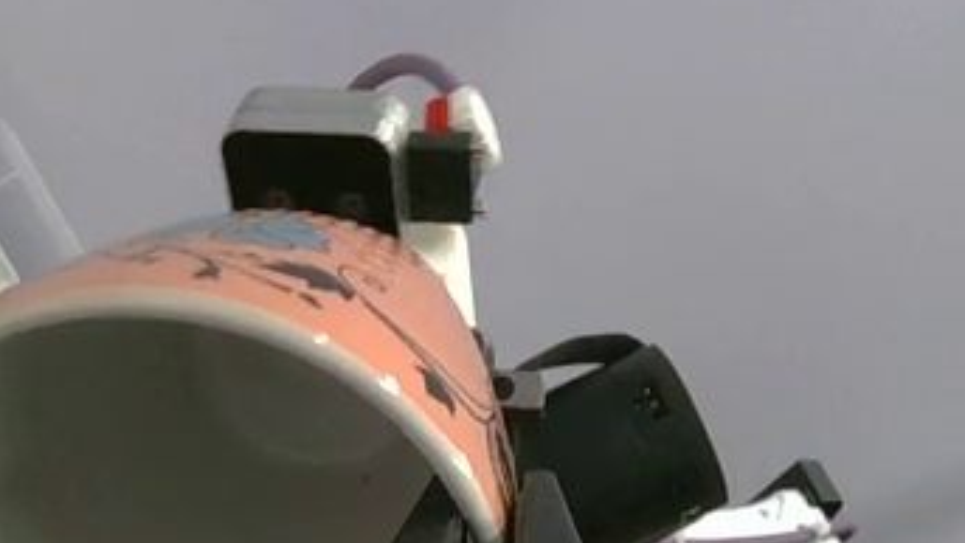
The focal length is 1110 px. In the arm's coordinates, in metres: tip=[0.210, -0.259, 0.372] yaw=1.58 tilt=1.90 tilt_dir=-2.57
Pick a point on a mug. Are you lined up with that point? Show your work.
Mug: at (144, 429)
Where the gripper would land if lowered vertically: below the picture
Error right in the picture ~ -0.032 m
Error up in the picture ~ 0.035 m
Picture right, in the arm's axes = (cos(yaw), sin(yaw)) = (cos(1.58), sin(1.58)) = (-0.009, 1.000)
Picture up, in the arm's axes = (-sin(yaw), cos(yaw)) = (-1.000, -0.009)
Move = error right * picture right + error up * picture up = -0.032 * (-0.009, 1.000) + 0.035 * (-1.000, -0.009) = (-0.035, -0.032) m
New position = tip + move = (0.210, -0.259) + (-0.035, -0.032) = (0.175, -0.291) m
Distance to move = sqrt((-0.035)**2 + (-0.032)**2) = 0.047 m
Lined up (within 0.02 m)? 0.047 >= 0.02, so no
